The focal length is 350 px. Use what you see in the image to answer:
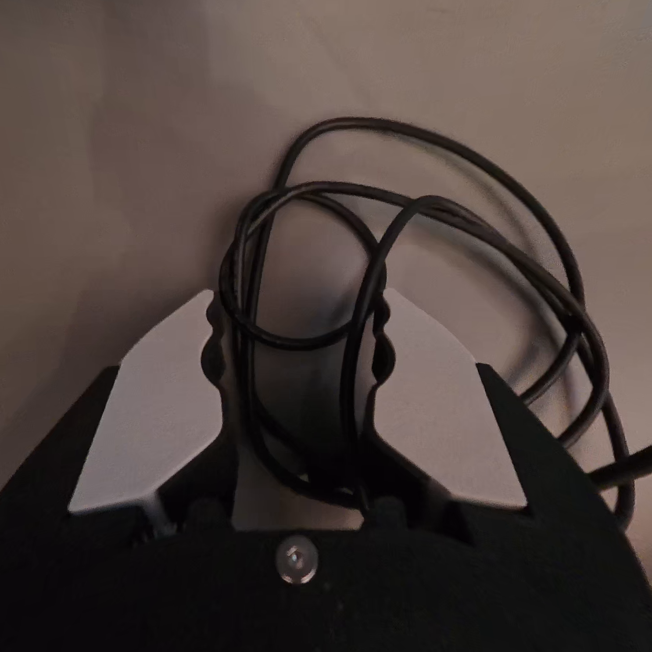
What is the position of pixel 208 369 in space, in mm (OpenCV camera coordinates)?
(-33, 12, 95)

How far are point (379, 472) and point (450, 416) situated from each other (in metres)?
0.020

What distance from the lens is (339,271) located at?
156mm

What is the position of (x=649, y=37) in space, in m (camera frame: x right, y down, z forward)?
(0.194, -0.175, 0.221)

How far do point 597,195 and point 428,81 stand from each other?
4.15 inches

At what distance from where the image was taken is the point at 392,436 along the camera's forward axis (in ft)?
0.244

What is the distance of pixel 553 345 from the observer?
168 millimetres

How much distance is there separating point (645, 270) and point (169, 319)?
22.1cm

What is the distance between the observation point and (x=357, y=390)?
0.147m

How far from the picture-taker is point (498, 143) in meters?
0.186

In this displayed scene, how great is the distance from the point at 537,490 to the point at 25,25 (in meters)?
0.262

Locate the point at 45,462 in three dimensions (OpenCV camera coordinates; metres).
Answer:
(-0.054, 0.026, 0.065)

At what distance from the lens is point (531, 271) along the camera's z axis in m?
0.160

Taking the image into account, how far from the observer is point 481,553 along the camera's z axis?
5.7 centimetres

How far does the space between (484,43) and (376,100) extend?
0.257ft

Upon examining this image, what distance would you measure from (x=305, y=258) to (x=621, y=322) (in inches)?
5.97

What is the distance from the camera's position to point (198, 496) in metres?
0.069

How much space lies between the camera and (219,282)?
0.458 feet
